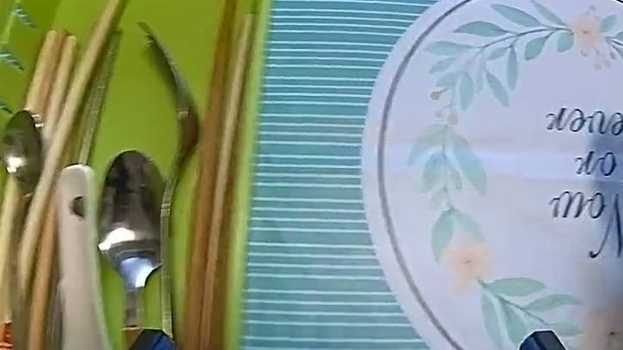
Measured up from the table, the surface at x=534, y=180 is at 0.000 m.
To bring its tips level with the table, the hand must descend 0.051 m.
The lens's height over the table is 0.186 m.
